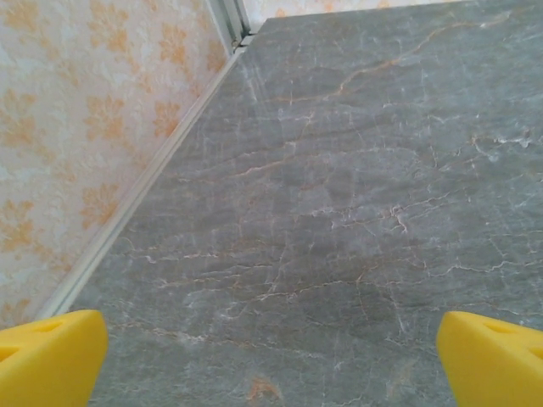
Weighing pixel (293, 83) against pixel (155, 244) for camera distance, the nearer is pixel (155, 244).
Depth-wise, of pixel (371, 276) and pixel (78, 79), the nearer is pixel (371, 276).
Pixel (78, 79) and pixel (293, 83) sit about 21.7 cm from each other.
From where the picture was taken, pixel (401, 287) is about 20.3 cm away.
Looking through the camera, pixel (147, 338) is about 22.8 cm away.
Between pixel (401, 287) and pixel (147, 338), the distance is 17.2 cm.
The distance between the lens and pixel (529, 147) is 23.7 cm.
